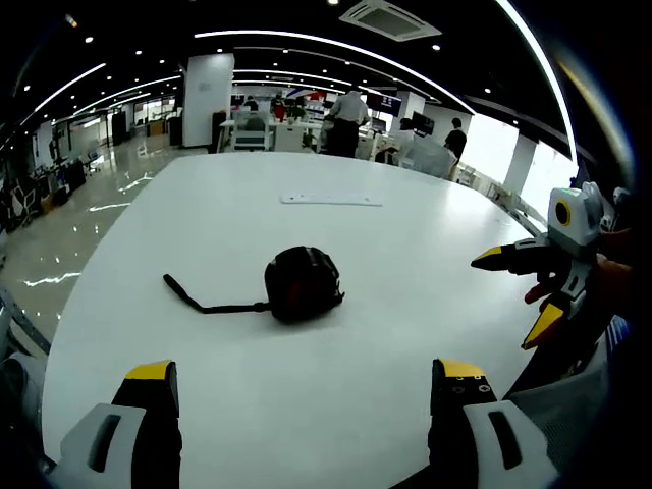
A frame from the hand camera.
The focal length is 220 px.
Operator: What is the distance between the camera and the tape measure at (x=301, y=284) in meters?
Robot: about 0.24 metres
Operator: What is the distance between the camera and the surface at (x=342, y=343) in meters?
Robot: about 0.25 metres
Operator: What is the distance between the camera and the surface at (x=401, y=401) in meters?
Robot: about 0.19 metres
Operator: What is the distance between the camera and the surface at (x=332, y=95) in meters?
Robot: about 5.34 metres
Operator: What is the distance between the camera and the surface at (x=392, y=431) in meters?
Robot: about 0.16 metres
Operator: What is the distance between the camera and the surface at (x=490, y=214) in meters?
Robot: about 0.89 metres
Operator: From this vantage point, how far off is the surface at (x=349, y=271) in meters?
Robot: about 0.35 metres
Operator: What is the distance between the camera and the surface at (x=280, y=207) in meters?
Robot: about 0.49 metres
